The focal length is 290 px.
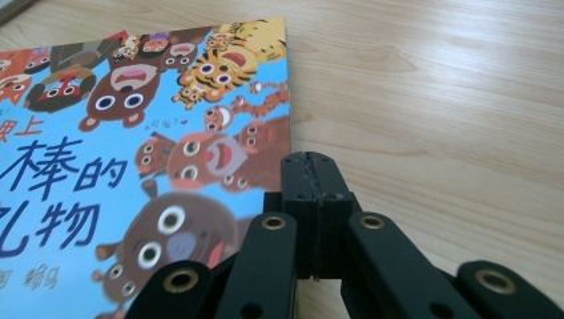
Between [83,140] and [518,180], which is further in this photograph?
[83,140]

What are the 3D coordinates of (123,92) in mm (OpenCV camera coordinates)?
(-98, -41, 177)

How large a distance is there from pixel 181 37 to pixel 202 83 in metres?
0.054

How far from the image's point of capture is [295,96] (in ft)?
0.603

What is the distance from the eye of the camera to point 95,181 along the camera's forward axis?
14.3 centimetres

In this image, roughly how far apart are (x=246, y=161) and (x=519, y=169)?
0.437ft

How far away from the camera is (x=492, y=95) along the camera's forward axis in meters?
0.166

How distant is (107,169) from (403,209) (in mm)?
148

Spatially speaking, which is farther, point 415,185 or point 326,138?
point 326,138

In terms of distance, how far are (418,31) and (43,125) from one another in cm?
25.0

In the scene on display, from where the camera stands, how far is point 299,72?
195 mm

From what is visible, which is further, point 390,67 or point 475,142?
point 390,67

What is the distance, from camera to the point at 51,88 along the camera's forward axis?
186mm

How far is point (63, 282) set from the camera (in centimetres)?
11.7

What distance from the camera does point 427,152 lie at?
0.496ft

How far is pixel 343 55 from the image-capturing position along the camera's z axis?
0.199 meters

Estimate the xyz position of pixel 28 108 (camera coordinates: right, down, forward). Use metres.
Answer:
(-0.156, -0.031, 0.177)
